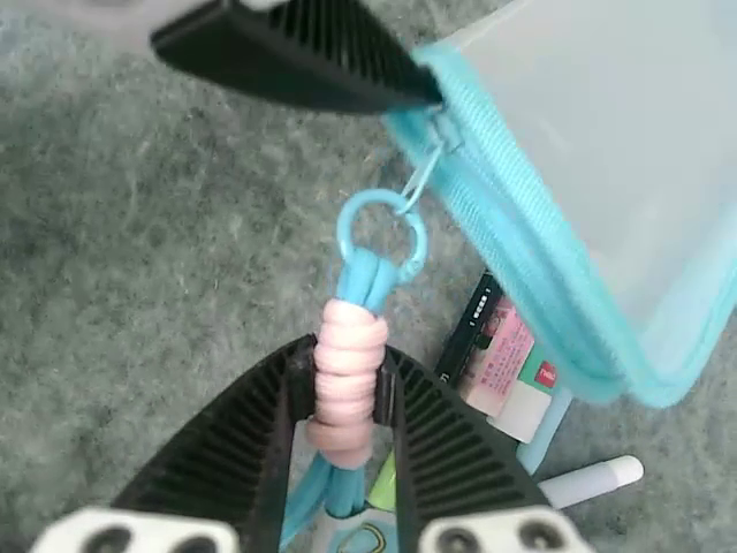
less depth (the spot at <66, 175> vs the spot at <658, 512>)	spot at <66, 175>
less depth (the white pen located at <590, 482> vs the spot at <88, 151>)	spot at <88, 151>
the spot at <17, 232> z-depth (inches)	7
the pink eraser located at <506, 361> range from camera (inches)	8
Distance (the pink eraser located at <506, 361>, the white pen located at <590, 482>) (inches)	3
